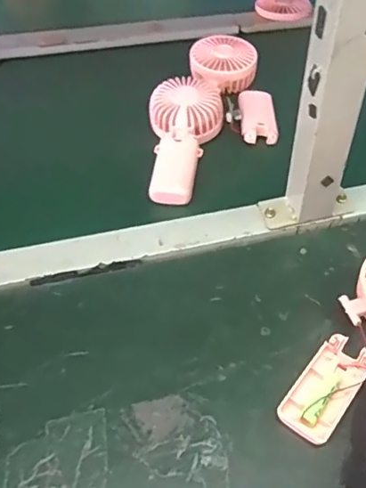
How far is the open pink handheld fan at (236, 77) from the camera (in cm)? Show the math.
Edges: (215, 35), (251, 144)
True span ≈ 15.0 cm
Span in the image = sqrt((251 - 215)^2 + (144 - 35)^2) = 115 px
Focal length ≈ 520 px
Distance = focal length * true span / span in the image = 520 * 15.0 / 115 = 67.8 cm
